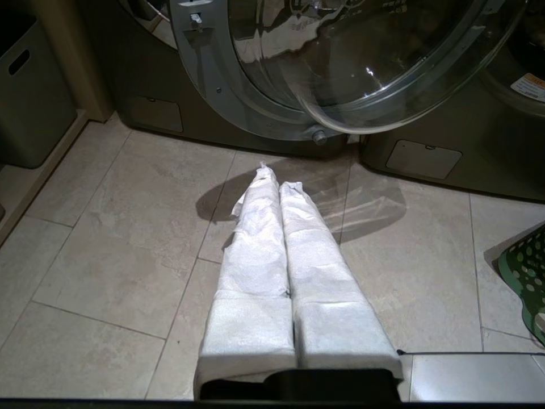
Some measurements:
Seen from the camera, the spot at (x=227, y=28) lies at a depth of 489 millimeters.
Seen from the camera, the spot at (x=206, y=213) lies at a depth of 1043 millimeters.
Seen from the camera, the spot at (x=252, y=99) lies at a depth of 602 millimeters.
